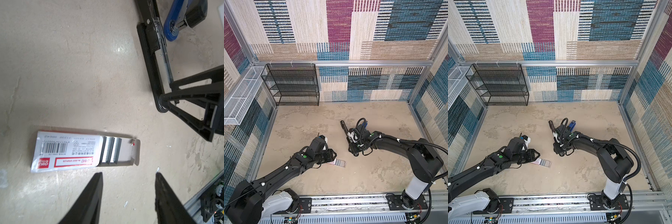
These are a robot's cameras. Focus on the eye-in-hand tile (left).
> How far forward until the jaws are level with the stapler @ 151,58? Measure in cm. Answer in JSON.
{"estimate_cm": 16.8}
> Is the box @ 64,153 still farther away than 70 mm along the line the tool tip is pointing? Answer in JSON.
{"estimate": false}
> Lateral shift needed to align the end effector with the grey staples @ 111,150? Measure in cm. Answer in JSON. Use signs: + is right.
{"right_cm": -2.2}
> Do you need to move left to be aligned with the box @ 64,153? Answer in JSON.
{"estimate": true}
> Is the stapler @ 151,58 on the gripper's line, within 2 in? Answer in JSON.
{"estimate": false}
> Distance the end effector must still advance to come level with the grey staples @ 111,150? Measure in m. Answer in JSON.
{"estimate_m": 0.074}
